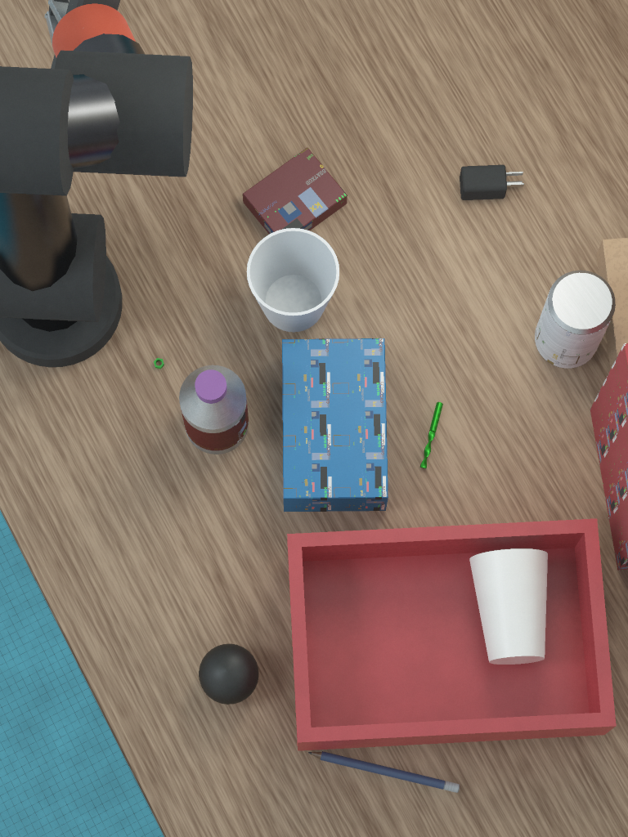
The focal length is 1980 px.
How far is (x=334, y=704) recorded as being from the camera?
1941 millimetres

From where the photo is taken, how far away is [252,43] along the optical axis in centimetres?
213.2

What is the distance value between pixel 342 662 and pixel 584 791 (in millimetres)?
266

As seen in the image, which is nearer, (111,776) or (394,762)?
(394,762)

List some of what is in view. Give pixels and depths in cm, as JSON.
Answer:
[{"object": "cup", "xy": [512, 603], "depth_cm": 189.8}, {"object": "ball", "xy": [228, 673], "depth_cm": 189.4}]

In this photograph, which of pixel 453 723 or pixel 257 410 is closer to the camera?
pixel 453 723

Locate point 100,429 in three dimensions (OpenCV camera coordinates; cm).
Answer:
(-21.7, 1.1, 201.7)

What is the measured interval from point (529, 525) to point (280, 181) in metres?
0.45

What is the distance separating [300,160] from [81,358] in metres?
0.31

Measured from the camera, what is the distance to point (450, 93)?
2118 millimetres

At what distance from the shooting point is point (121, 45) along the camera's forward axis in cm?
176.0

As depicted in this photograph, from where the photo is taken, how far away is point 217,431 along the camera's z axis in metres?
1.93

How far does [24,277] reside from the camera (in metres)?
1.87

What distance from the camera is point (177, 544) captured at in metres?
1.99

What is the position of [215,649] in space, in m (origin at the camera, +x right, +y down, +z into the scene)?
(-0.095, 0.223, 1.914)

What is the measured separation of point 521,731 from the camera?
6.142ft

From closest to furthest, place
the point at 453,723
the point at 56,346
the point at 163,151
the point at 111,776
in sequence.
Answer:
the point at 163,151 < the point at 453,723 < the point at 56,346 < the point at 111,776

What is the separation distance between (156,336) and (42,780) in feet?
3.29
